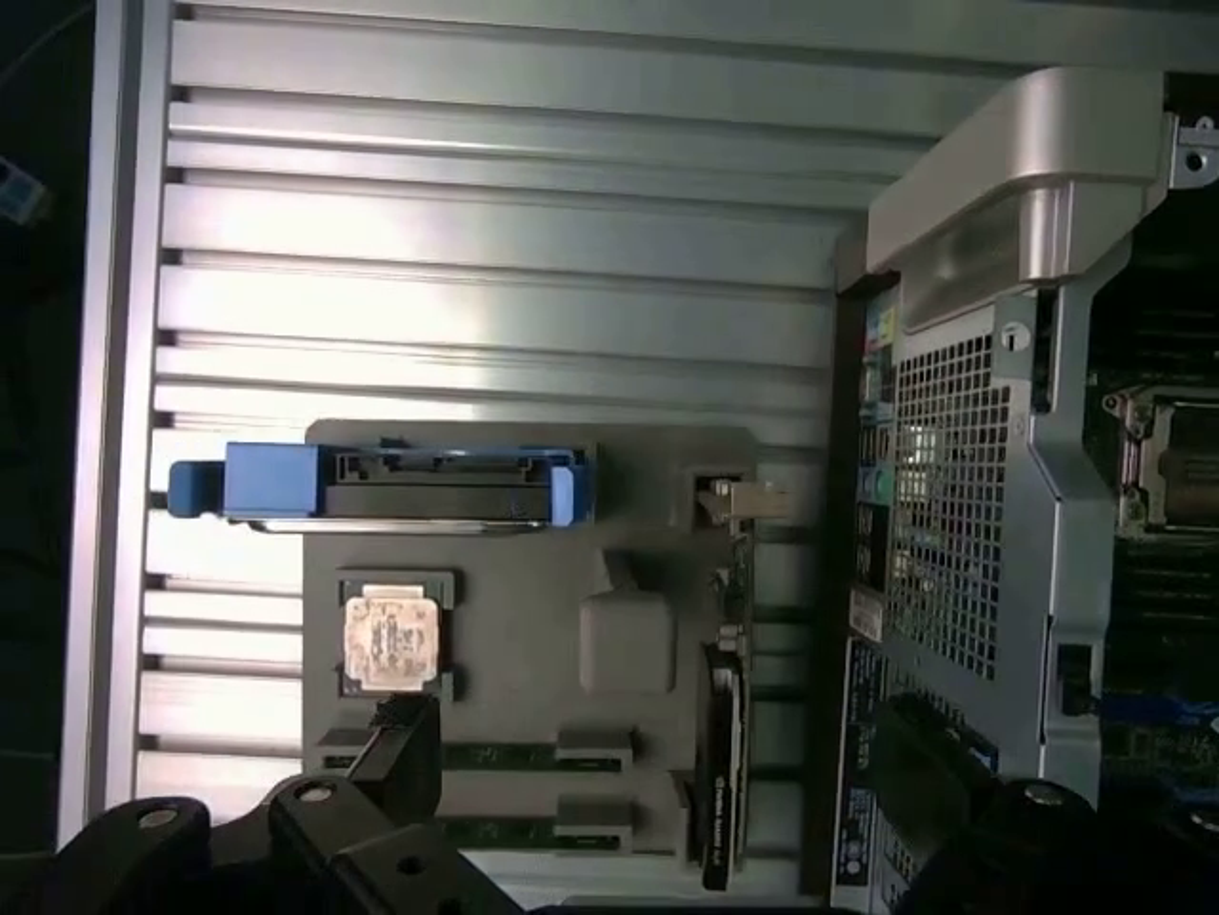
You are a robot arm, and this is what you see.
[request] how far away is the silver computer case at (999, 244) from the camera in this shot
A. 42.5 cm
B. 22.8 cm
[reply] B. 22.8 cm
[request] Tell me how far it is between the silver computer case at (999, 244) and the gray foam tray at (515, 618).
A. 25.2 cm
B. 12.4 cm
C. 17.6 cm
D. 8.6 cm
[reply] A. 25.2 cm
